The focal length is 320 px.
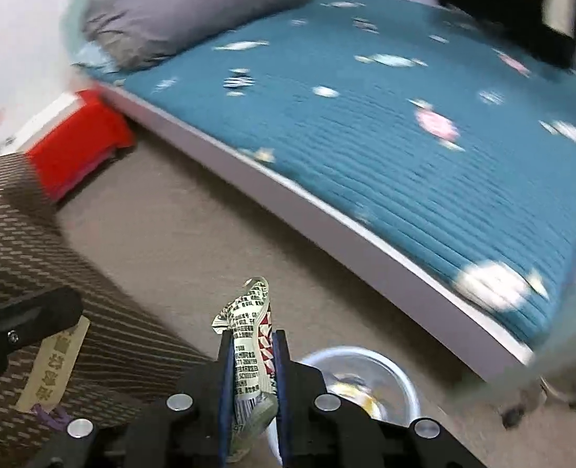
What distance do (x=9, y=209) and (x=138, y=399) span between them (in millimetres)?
286

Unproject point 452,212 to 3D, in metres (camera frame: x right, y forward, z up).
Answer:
(0.245, 0.438, 0.036)

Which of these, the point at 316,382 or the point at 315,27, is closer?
the point at 316,382

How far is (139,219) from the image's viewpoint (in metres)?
1.146

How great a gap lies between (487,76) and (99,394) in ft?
3.385

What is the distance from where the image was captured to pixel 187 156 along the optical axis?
1.310m

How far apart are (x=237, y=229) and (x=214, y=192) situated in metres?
0.208

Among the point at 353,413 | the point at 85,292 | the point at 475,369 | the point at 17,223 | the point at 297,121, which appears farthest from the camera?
the point at 297,121

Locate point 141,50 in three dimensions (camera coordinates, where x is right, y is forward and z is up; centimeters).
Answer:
(-47.8, 89.8, 64.2)

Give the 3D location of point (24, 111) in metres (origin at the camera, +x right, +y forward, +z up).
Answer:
(-1.279, 1.133, 0.652)

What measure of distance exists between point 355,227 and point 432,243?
12.3cm

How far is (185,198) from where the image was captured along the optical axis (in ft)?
3.815

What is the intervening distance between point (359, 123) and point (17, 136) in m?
1.491

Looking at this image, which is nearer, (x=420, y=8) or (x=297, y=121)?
(x=297, y=121)

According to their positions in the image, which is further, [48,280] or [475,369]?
[475,369]

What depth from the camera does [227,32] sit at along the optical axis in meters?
1.066

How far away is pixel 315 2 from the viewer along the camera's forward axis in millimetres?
1194

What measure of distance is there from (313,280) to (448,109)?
567mm

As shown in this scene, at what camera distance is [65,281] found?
27.9 centimetres

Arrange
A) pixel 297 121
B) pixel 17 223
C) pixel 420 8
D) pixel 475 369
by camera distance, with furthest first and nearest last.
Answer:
pixel 420 8 > pixel 297 121 > pixel 475 369 > pixel 17 223

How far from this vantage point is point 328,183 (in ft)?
1.697

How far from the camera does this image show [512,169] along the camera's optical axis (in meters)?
0.473

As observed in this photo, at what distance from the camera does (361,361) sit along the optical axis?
53.9cm
